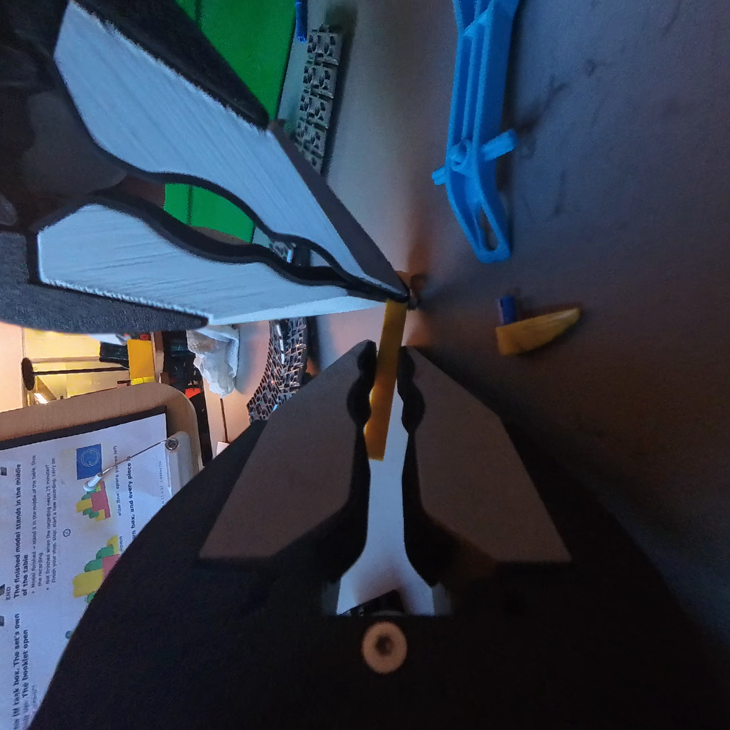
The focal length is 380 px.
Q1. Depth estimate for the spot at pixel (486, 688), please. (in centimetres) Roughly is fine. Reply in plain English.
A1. I'd say 4 centimetres.

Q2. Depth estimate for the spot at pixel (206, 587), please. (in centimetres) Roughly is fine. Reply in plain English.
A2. I'd say 6 centimetres.

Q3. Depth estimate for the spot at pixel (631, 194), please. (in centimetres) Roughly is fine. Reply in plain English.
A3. I'd say 8 centimetres.

